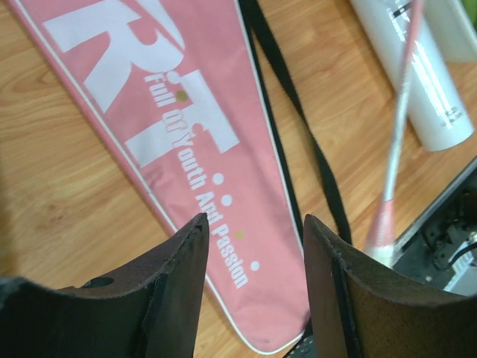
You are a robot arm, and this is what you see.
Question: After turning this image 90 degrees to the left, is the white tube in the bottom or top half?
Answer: top

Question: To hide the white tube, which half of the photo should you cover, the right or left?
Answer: right

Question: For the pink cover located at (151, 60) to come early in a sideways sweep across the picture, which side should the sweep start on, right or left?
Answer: left

